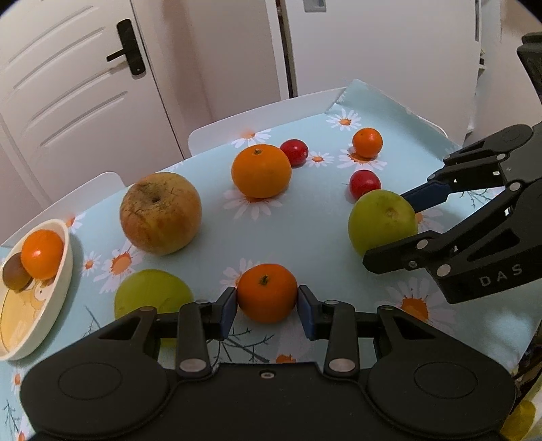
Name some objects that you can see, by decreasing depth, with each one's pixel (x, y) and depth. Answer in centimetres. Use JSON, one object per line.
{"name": "small red tomato", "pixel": [296, 151], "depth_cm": 26.5}
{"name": "small red tomato", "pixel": [361, 182], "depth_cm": 21.3}
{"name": "brown apple", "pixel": [161, 213], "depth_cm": 17.8}

